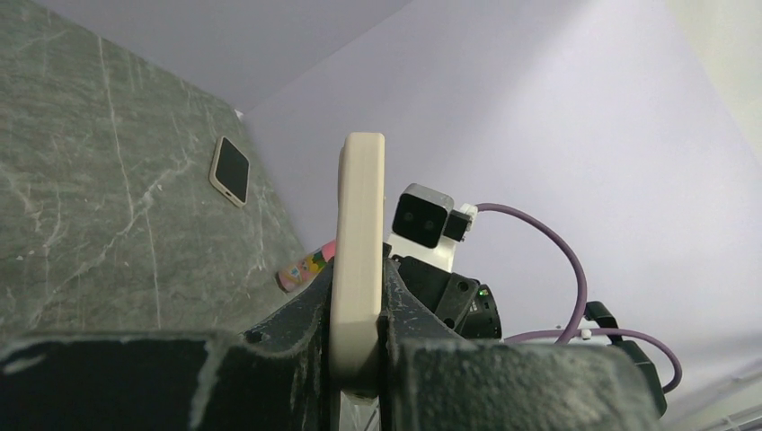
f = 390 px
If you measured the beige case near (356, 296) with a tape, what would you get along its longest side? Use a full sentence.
The longest side of the beige case near (356, 296) is approximately 0.071 m.
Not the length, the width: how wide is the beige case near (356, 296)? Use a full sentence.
The real-world width of the beige case near (356, 296) is close to 0.012 m.
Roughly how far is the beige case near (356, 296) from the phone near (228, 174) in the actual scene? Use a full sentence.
Measured point to point, the beige case near (356, 296) and the phone near (228, 174) are 0.631 m apart.
